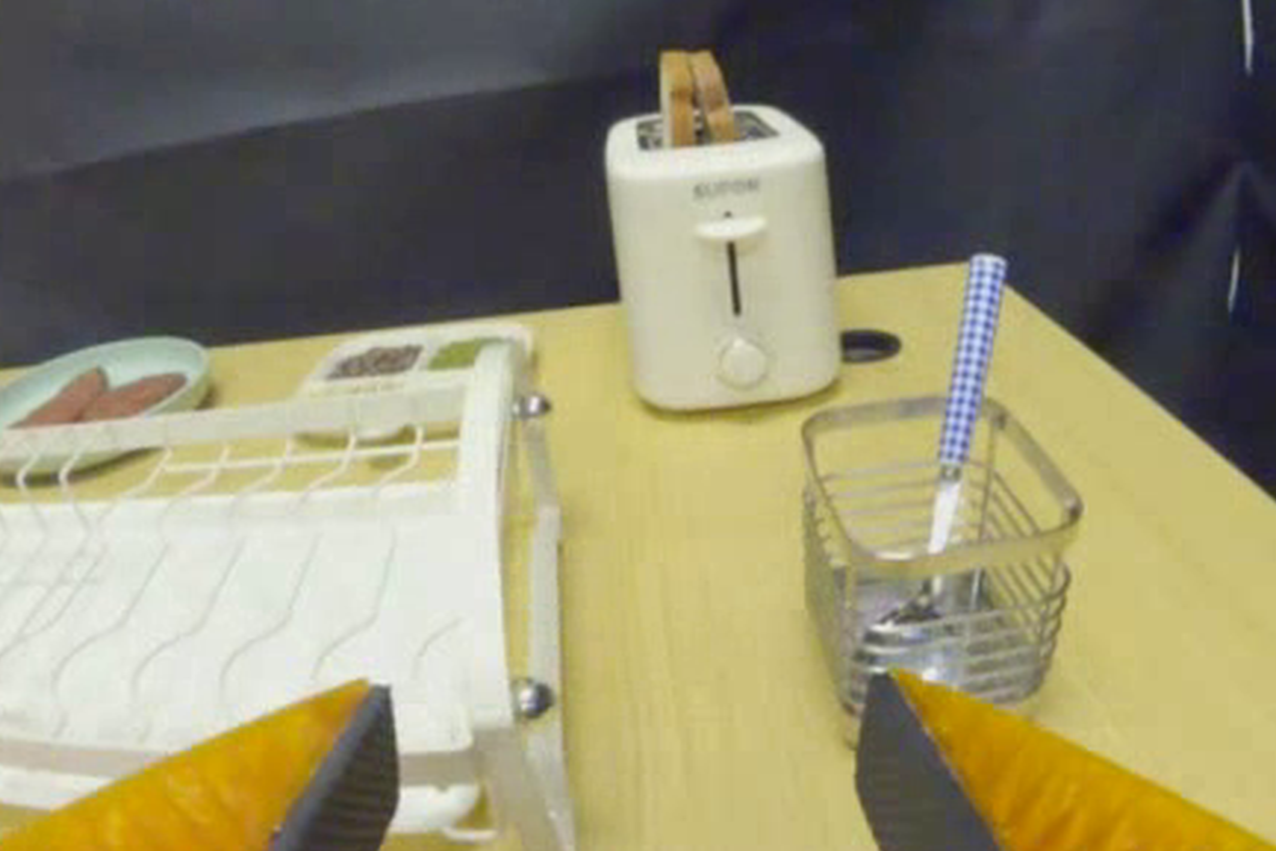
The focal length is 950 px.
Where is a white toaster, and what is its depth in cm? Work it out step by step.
Pixel: (726, 248)
Edge pixels: (617, 268), (831, 246)
Size in the image = √((831 − 617)² + (268 − 246)²) = 215 px
True size ≈ 11.8 cm
Depth = focal length × true size ÷ size in the image = 950 × 11.8 ÷ 215 = 52.1 cm
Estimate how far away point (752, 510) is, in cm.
44.7
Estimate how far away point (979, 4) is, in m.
0.801
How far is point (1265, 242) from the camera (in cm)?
82.0
